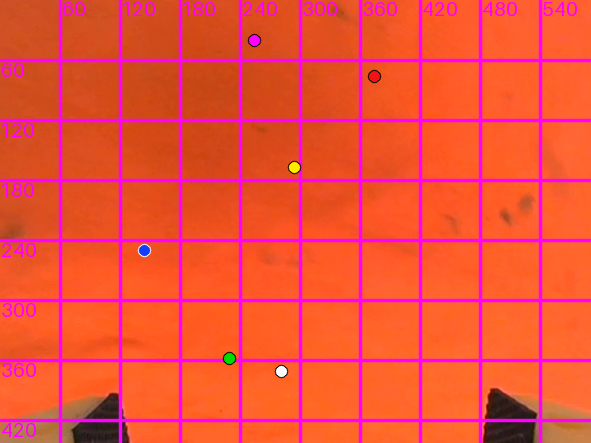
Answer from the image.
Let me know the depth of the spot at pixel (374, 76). Approximately 18.1 centimeters.
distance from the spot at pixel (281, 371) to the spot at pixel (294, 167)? Approximately 6.6 centimeters.
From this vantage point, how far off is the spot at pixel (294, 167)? It's about 17.5 centimeters away.
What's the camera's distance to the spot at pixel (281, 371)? The depth is 17.6 centimeters.
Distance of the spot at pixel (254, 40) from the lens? 17.1 centimeters, roughly.
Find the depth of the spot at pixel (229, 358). 17.2 centimeters, roughly.
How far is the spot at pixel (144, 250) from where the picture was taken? Somewhere near 16.6 centimeters.
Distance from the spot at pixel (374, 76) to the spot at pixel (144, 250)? My estimate is 9.4 centimeters.
